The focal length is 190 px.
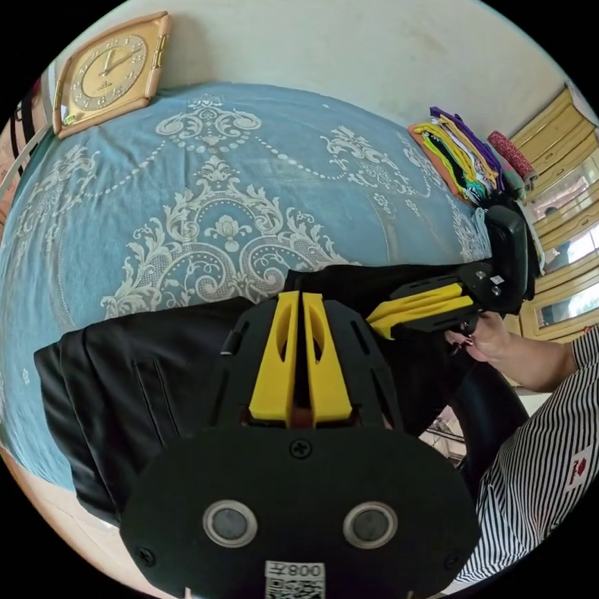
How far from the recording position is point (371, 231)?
0.501 meters

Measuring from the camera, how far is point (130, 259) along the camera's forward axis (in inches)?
11.60

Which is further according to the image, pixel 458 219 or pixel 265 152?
pixel 458 219

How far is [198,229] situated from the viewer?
1.172ft

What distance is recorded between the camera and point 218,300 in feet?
1.103

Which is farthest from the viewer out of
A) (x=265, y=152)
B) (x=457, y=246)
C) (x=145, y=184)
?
(x=457, y=246)

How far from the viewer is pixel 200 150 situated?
0.409 metres

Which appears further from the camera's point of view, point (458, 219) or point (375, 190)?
point (458, 219)

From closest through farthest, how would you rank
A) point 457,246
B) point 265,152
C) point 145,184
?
point 145,184
point 265,152
point 457,246

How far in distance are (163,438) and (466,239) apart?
1.270m

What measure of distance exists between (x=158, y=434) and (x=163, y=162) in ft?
1.985

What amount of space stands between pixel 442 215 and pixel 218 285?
3.132 ft

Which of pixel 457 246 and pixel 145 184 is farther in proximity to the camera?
pixel 457 246

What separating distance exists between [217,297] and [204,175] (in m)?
0.321

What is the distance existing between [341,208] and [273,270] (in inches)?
10.81

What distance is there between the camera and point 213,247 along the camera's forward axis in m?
0.358

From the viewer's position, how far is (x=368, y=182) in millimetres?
572

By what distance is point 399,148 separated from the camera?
781 millimetres

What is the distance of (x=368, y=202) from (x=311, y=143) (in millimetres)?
293

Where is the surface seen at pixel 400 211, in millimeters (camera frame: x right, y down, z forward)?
(348, -306, 582)

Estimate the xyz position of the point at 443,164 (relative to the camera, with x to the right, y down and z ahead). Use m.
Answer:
(0.889, -0.837, 0.831)

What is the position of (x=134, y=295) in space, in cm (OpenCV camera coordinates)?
(-30.6, -0.8, 28.4)

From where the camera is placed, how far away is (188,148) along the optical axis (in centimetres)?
40.1
